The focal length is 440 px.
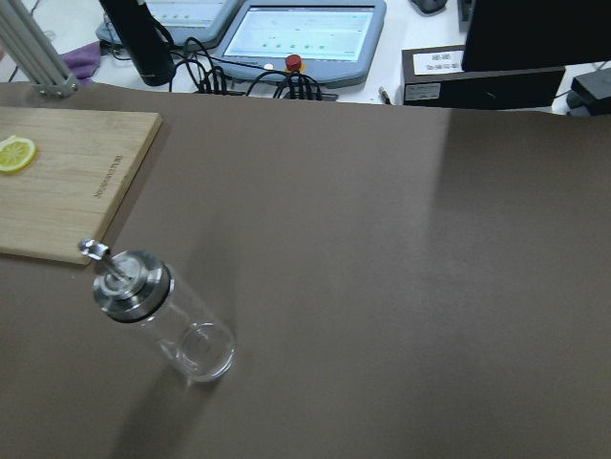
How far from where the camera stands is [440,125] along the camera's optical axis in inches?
22.13

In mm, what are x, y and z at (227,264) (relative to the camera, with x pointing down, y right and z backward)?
(41, -90, -502)

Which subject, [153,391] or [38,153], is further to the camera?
[38,153]

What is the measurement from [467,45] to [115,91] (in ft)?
1.708

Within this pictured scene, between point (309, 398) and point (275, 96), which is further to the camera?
point (275, 96)

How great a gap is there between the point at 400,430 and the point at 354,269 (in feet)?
0.534

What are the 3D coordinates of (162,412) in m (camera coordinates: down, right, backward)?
(0.177, -0.138, -0.425)

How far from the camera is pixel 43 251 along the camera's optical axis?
0.535m

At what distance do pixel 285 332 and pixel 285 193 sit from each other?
6.91 inches

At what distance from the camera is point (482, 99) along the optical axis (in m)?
0.675

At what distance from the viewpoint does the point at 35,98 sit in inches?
28.05

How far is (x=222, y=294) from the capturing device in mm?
483

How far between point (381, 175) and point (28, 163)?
0.488 m

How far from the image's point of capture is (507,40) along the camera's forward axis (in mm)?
529

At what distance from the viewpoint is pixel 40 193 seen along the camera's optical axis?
1.920 feet

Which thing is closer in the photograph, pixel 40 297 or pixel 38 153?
pixel 40 297

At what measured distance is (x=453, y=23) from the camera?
0.825 metres

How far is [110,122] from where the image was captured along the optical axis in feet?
2.092

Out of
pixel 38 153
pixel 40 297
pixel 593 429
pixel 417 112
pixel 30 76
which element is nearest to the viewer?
pixel 593 429

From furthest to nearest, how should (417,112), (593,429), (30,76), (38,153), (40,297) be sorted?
(30,76) > (38,153) > (417,112) > (40,297) > (593,429)

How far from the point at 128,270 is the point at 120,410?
7.81 inches

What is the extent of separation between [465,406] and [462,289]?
0.112 metres

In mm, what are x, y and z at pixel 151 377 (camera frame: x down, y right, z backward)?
(150, -157, -446)
